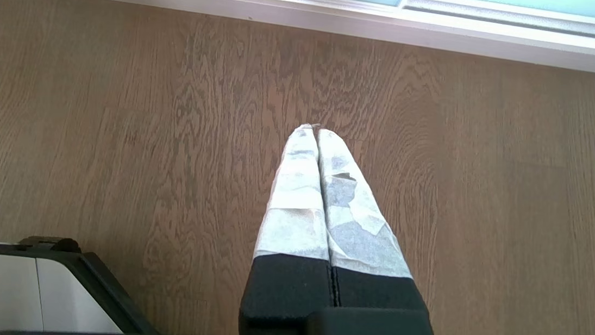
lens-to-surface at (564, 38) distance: 65 centimeters
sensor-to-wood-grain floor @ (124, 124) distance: 63 centimeters
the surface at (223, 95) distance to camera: 65 centimeters
